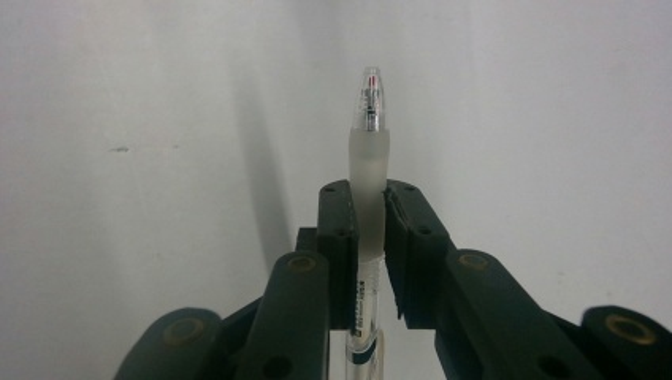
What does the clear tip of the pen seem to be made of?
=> It seems to be made of clear plastic.
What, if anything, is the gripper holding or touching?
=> The gripper is holding a translucent pen between its fingers.
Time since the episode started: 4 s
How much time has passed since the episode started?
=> 4 s
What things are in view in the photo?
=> A pen, dark gripper fingers, and a pale surface
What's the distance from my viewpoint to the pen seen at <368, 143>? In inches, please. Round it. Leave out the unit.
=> 4
